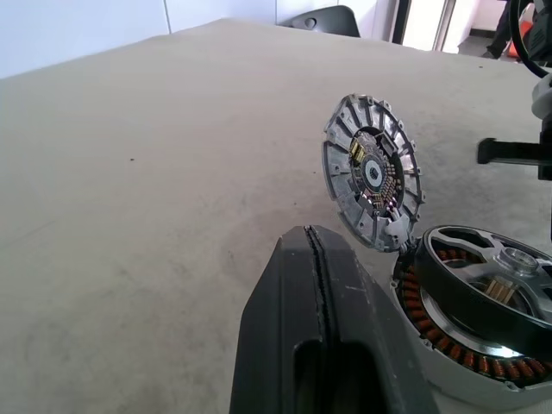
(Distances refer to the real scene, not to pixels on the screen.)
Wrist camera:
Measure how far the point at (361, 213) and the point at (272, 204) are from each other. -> It comes to 107 millimetres.
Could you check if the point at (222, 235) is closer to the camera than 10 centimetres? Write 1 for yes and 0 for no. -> 0
